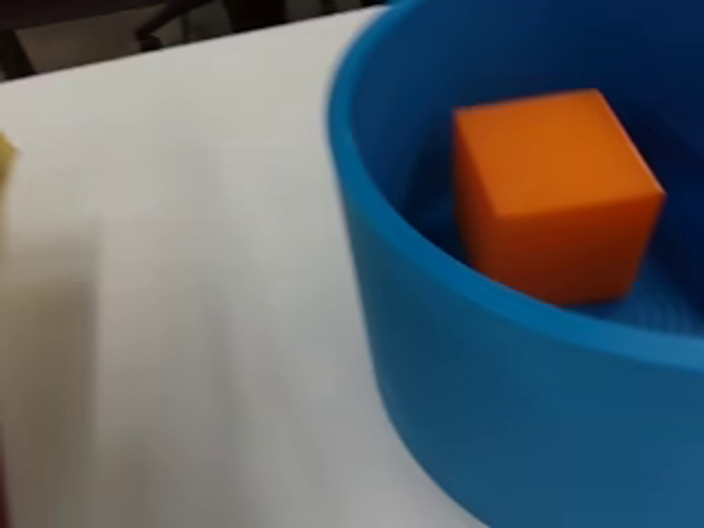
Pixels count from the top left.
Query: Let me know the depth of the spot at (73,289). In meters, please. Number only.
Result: 0.284
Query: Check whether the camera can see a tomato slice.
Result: No
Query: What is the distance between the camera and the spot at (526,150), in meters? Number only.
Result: 0.221
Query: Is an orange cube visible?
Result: Yes
